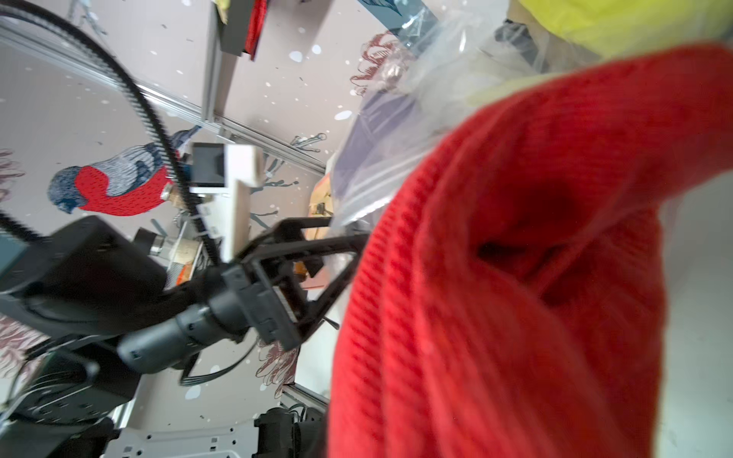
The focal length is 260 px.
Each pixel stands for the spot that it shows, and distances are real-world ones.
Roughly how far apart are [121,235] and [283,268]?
116mm

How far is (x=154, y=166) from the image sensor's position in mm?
757

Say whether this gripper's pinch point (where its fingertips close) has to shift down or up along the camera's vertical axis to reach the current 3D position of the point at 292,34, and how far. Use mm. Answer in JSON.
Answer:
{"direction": "up", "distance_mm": 495}

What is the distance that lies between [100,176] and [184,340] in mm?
778

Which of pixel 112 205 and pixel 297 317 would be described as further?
pixel 112 205

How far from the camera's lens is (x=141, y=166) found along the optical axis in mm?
740

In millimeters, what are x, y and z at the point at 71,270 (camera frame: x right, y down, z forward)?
(-172, 24, 149)

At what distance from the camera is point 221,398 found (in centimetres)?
70.4

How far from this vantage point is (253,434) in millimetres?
432

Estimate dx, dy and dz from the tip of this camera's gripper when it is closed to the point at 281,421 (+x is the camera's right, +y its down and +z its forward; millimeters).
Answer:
(-157, 278, 369)

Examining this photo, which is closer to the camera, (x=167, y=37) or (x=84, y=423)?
(x=84, y=423)

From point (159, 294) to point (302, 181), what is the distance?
85.4cm

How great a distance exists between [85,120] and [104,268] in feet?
2.81

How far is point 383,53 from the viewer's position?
0.66 m

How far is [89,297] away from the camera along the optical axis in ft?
0.52

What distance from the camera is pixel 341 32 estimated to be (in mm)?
625

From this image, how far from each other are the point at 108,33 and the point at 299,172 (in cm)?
59.2

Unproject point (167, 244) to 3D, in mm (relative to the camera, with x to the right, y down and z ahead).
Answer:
(-502, 44, 644)

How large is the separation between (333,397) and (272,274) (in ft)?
0.37

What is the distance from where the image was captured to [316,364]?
64.6 centimetres

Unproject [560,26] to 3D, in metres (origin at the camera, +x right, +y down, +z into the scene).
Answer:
(0.163, -0.157, 0.217)

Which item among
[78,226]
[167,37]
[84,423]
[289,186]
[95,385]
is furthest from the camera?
[289,186]

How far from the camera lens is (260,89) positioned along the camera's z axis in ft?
2.56

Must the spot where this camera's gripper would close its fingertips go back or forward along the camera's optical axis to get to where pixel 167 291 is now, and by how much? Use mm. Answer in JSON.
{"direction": "forward", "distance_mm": 106}

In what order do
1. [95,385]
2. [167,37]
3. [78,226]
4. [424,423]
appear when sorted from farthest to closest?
1. [167,37]
2. [95,385]
3. [78,226]
4. [424,423]

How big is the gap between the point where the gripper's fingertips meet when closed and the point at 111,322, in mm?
186

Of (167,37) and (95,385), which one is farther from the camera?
(167,37)
